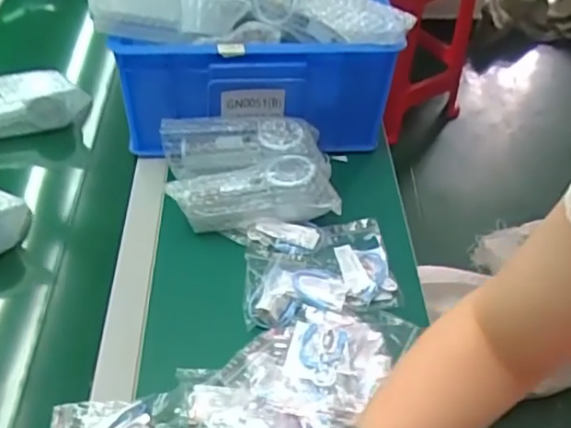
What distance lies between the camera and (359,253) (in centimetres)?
68.5

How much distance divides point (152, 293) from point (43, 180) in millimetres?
281

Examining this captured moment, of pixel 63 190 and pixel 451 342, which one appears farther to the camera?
pixel 63 190

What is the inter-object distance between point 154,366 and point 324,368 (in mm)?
333

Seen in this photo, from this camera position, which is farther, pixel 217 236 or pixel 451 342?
pixel 217 236

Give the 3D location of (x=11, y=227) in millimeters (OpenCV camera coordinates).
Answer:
(-304, 15, 648)

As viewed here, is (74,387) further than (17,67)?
No

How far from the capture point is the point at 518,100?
2478mm

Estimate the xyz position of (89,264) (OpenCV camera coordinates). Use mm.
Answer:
(-350, 89, 1048)

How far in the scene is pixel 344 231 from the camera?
70.8 cm

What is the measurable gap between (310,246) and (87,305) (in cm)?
59.9

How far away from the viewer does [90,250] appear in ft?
3.385

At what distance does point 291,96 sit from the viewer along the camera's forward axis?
740 mm

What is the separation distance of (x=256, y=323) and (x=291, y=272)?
0.247 feet

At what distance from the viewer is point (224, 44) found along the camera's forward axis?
66.4 centimetres

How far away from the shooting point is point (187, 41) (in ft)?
2.214

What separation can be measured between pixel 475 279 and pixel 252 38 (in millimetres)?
954

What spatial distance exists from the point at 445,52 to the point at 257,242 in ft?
5.560

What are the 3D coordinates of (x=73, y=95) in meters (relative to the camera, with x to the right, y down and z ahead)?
(-0.284, -0.158, 0.792)

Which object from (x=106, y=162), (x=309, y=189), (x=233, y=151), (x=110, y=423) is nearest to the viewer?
(x=110, y=423)

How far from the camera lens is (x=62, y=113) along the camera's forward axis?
2.634ft

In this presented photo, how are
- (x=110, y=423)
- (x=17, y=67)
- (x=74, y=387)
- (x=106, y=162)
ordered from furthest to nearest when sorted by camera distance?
(x=17, y=67)
(x=74, y=387)
(x=106, y=162)
(x=110, y=423)

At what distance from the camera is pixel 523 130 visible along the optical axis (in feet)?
7.516
